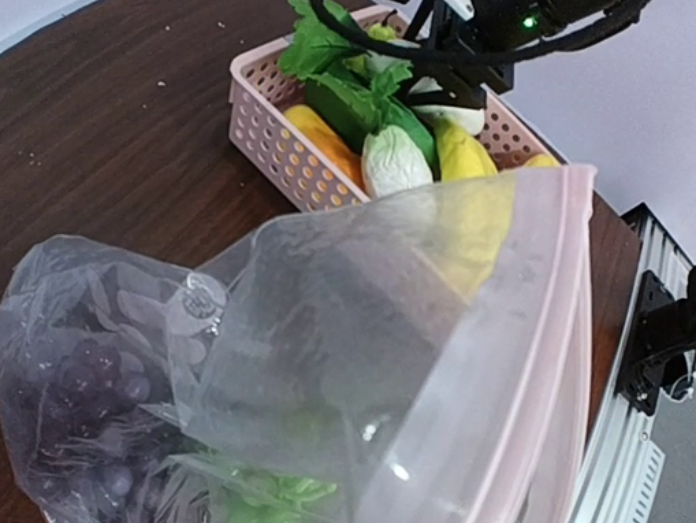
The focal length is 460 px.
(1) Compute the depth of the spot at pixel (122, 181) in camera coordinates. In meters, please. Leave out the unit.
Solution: 0.339
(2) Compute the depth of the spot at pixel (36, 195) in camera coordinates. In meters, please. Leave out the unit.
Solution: 0.308
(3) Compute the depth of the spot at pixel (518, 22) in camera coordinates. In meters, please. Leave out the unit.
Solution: 0.264
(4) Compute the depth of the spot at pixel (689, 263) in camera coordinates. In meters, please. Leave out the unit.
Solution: 0.600
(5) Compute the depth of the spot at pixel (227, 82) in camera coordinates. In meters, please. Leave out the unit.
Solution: 0.416
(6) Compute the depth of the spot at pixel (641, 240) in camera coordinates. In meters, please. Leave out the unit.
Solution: 0.566
